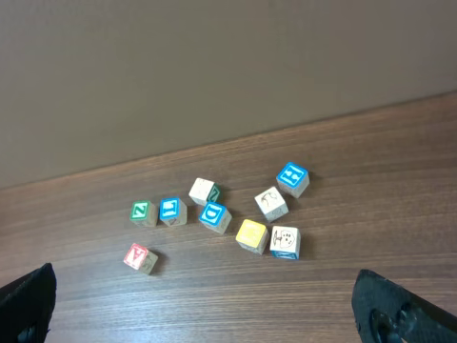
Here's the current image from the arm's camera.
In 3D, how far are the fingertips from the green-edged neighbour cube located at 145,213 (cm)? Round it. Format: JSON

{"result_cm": 38}

